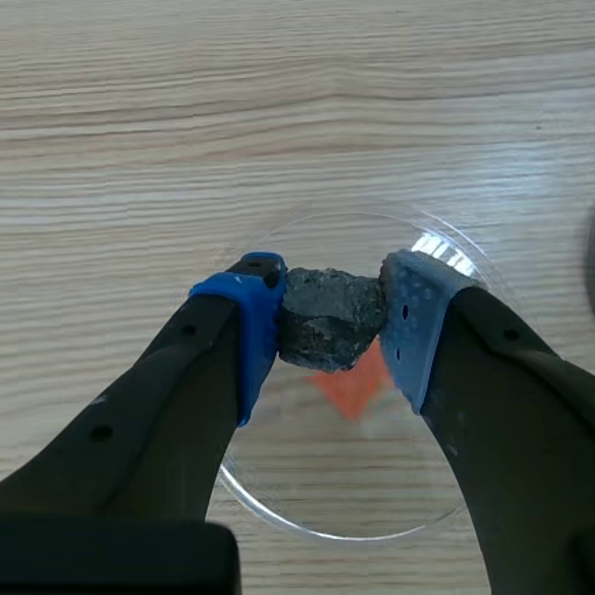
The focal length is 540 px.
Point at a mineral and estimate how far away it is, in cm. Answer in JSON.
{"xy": [324, 312], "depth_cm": 13.6}
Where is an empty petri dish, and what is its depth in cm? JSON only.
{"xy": [315, 479], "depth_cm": 14.4}
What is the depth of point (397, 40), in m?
0.182
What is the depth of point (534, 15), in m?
0.182
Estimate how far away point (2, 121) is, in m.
0.182
